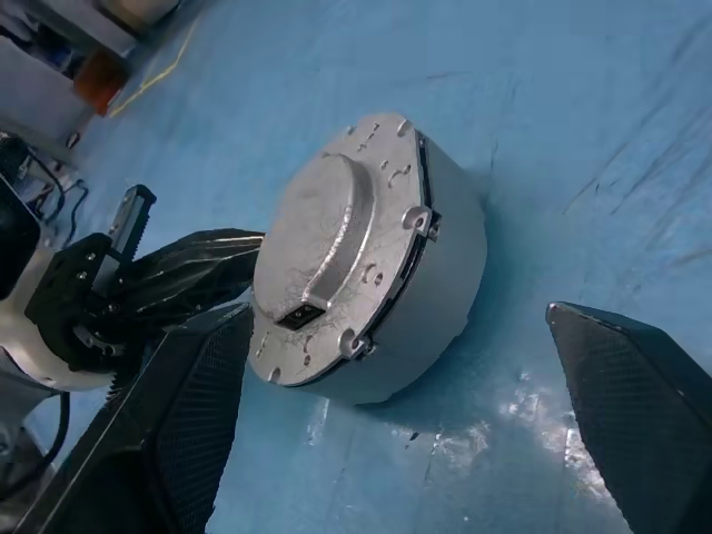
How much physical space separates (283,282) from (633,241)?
103mm

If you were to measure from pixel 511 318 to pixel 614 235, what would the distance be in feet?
0.124

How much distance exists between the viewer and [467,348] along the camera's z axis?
0.142 m

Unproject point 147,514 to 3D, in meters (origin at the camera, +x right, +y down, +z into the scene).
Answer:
(-0.028, 0.034, 0.061)

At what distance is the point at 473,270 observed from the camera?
0.127 meters

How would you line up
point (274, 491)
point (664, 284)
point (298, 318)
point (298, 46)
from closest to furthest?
point (664, 284), point (298, 318), point (274, 491), point (298, 46)

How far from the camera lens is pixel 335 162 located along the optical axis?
0.147m

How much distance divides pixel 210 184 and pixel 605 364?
329 millimetres

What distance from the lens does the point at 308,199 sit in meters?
0.151

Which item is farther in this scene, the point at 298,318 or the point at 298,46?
the point at 298,46

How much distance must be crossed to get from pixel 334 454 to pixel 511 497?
66 millimetres

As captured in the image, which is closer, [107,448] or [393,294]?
[107,448]

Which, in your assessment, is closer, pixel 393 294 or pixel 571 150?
pixel 393 294

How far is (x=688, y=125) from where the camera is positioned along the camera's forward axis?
124 mm

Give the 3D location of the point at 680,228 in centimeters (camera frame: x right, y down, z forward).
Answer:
(8.7, -1.1, 11.5)

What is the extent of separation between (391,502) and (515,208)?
0.105m

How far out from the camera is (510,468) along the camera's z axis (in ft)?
0.393

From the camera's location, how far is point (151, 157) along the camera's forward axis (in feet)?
1.719

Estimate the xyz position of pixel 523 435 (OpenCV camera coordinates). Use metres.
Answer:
(0.047, 0.046, 0.120)

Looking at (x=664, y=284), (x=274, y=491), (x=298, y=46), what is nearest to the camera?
(x=664, y=284)

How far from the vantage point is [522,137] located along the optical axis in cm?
16.1

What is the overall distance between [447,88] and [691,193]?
0.374 feet

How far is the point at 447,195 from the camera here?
0.127 m
